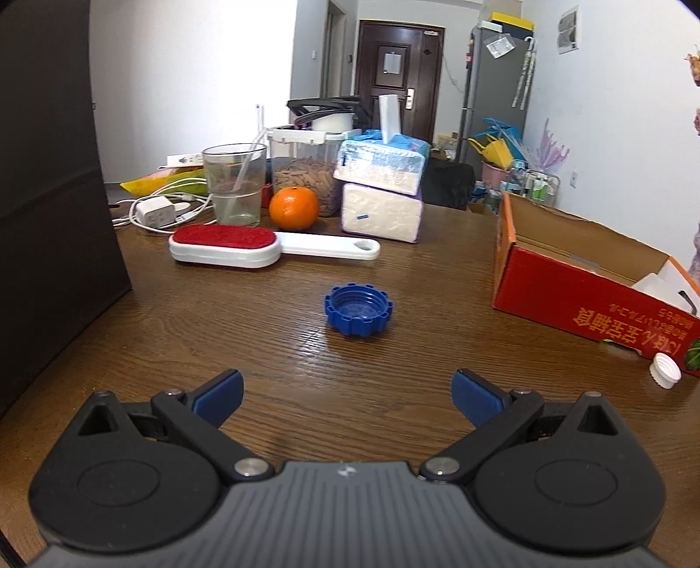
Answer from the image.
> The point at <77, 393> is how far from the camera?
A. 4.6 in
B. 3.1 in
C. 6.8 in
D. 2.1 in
C.
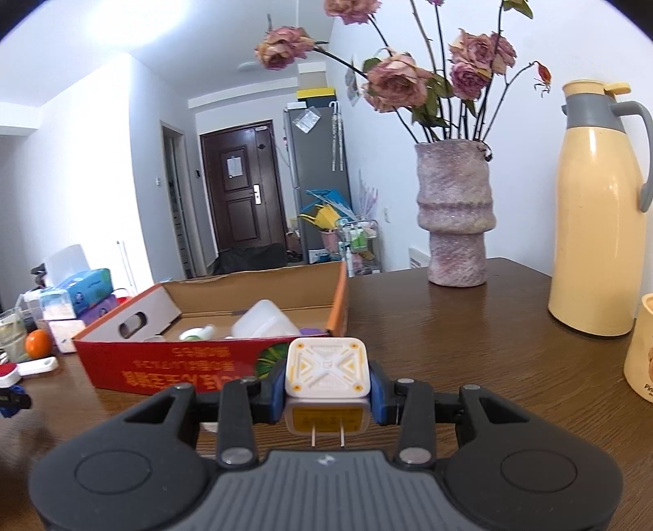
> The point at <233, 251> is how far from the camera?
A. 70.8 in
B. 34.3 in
A.
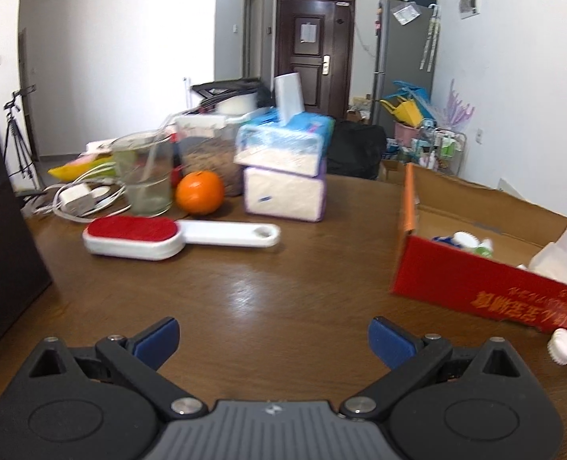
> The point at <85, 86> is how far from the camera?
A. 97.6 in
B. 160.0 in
A.
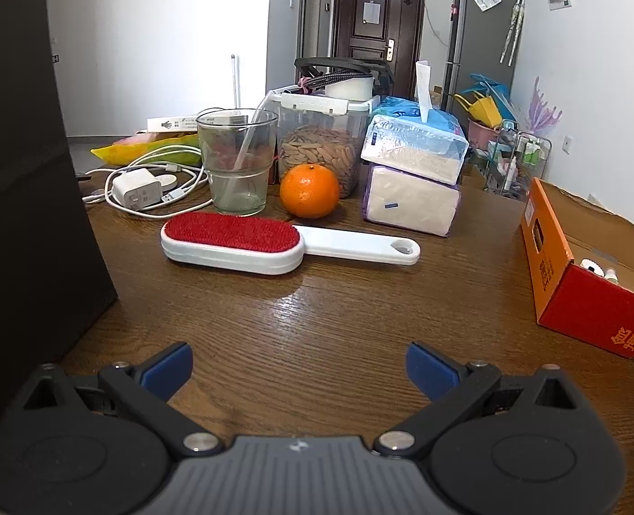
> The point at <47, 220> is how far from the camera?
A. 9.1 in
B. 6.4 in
B.
